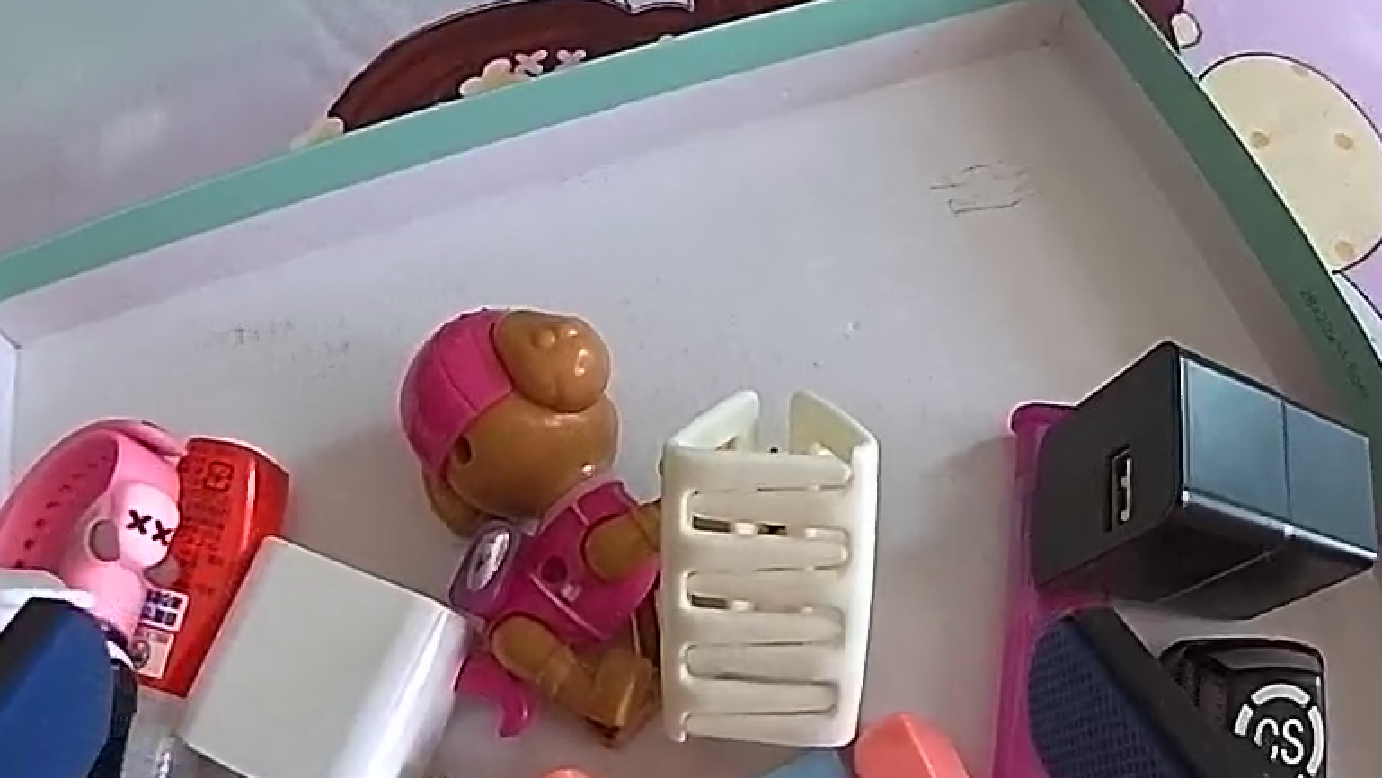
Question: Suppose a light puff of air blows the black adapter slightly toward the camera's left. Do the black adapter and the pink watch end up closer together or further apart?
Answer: closer together

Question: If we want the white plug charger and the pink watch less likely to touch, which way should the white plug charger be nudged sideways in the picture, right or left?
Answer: right

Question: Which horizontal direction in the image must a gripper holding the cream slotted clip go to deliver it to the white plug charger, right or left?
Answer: left

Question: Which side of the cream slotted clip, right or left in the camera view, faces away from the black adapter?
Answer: left

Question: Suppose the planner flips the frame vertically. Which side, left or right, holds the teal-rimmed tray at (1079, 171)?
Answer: right

